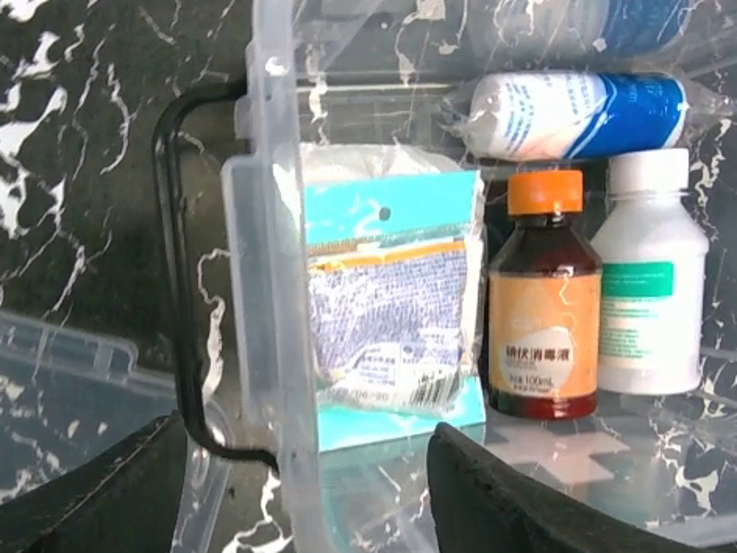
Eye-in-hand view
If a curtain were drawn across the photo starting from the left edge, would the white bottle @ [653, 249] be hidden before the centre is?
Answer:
no
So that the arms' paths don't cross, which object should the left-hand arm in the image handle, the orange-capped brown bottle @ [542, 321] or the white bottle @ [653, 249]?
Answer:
the orange-capped brown bottle
